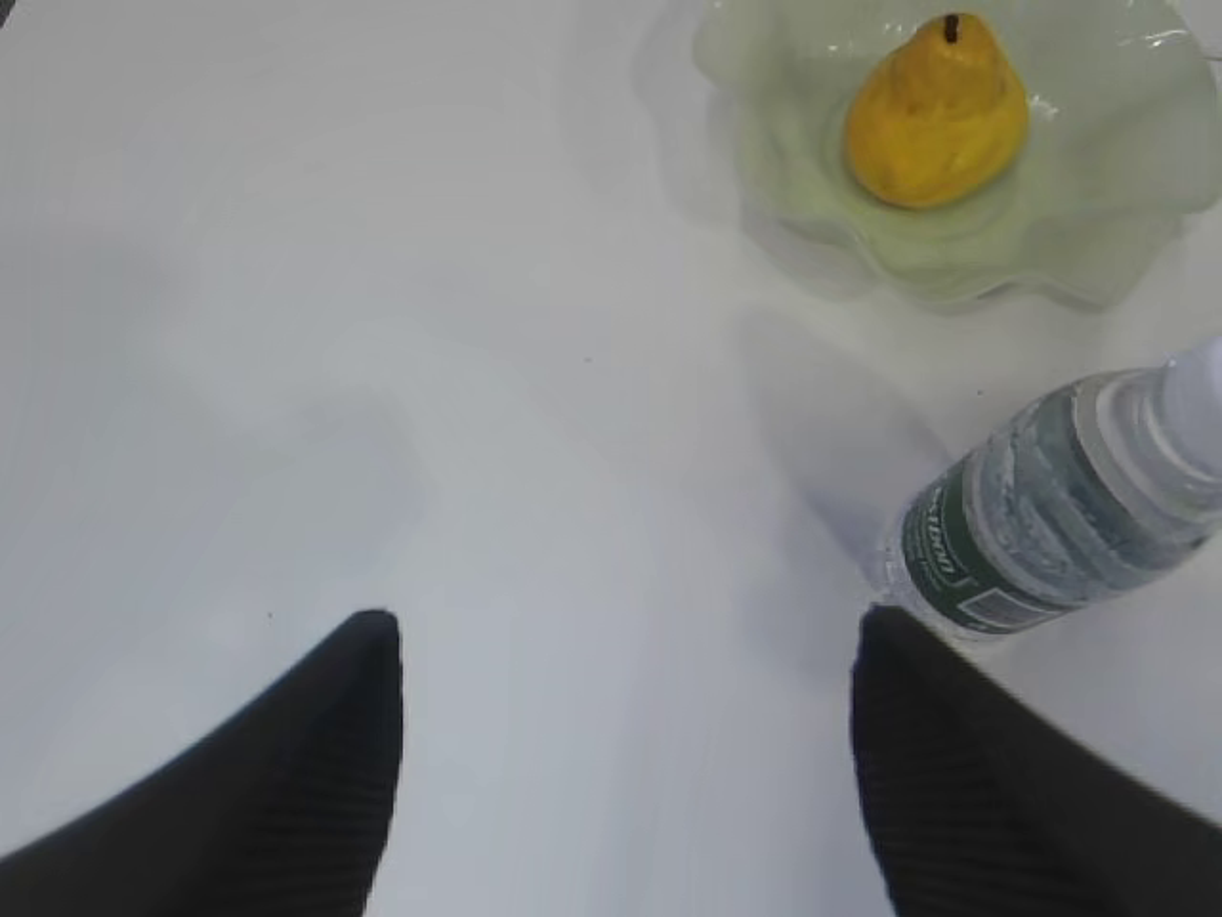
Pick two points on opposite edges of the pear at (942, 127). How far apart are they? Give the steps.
True span ≈ 6.7 cm
Opposite edges: (885, 61), (988, 181)
Apparent span = √((988 − 885)² + (181 − 61)²) = 158 px
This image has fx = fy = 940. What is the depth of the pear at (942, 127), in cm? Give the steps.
Distance from the camera = focal length × true span / apparent span = 940 × 6.7 / 158 = 39.9 cm
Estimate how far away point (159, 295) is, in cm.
39.9
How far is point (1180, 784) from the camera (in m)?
0.342
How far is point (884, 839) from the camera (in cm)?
10.8
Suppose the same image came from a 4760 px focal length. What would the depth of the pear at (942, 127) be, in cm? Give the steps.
Distance from the camera = focal length × true span / apparent span = 4760 × 6.7 / 158 = 201.8 cm
